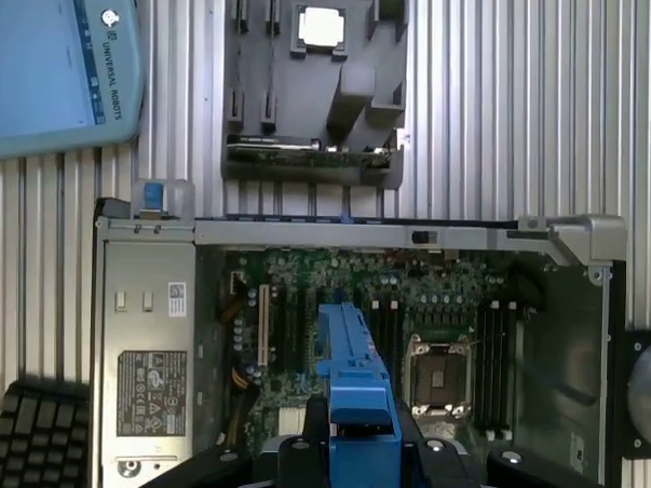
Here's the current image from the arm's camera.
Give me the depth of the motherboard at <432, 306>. 48.4 cm
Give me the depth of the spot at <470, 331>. 48.8 cm
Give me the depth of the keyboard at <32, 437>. 43.7 cm
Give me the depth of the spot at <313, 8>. 46.7 cm
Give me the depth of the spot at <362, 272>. 47.9 cm
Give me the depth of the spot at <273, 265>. 46.9 cm
